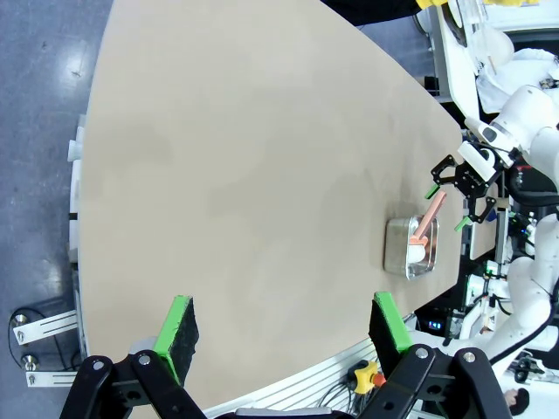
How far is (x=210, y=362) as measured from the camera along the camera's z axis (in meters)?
0.33

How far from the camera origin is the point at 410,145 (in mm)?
681

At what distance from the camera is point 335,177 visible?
479mm

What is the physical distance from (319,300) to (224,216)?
0.695 feet

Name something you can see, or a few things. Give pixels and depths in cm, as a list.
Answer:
- tabletop (244, 175): 35.9 cm

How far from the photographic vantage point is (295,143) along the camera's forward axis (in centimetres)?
41.5

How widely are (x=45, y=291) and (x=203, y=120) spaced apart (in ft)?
3.10

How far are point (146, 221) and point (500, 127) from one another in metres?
0.60

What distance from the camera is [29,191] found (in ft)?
2.63

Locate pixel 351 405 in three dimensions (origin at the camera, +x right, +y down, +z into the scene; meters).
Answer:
(0.228, 0.593, 0.844)

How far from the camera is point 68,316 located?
0.88 meters

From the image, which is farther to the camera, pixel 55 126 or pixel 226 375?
pixel 55 126

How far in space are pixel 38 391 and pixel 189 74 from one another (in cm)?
117.3

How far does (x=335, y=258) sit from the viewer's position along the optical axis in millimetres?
486

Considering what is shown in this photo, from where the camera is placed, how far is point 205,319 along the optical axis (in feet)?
1.07

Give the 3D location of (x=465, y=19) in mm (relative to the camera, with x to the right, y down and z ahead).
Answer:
(946, -982, 1180)

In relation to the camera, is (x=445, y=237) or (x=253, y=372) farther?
(x=445, y=237)

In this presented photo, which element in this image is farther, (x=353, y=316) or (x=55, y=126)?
(x=55, y=126)
